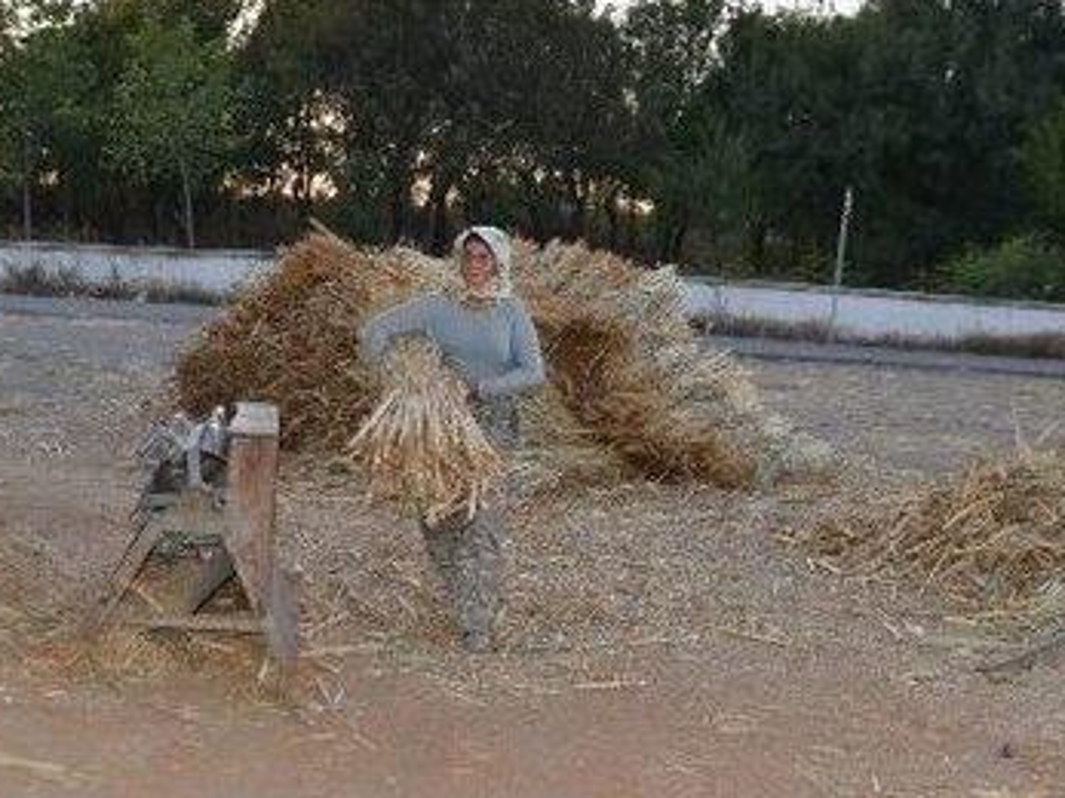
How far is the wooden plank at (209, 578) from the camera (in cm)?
636.3
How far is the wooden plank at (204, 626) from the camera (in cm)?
600.8
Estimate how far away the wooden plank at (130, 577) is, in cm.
609.4
